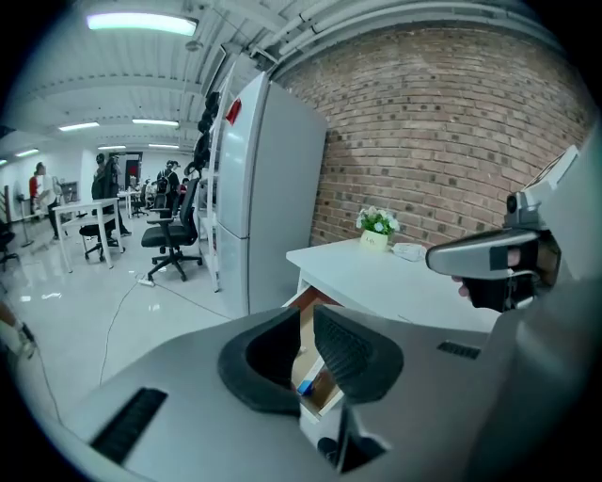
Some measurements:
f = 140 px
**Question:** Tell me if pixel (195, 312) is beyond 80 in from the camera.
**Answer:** no

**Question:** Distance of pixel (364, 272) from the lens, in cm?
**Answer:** 39.3 cm

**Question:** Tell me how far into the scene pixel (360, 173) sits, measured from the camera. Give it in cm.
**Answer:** 80.4 cm

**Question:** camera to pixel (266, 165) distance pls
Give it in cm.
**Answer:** 64.9 cm

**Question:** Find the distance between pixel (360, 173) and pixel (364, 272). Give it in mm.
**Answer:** 678 mm

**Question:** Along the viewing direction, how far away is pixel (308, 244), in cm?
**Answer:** 116.0 cm

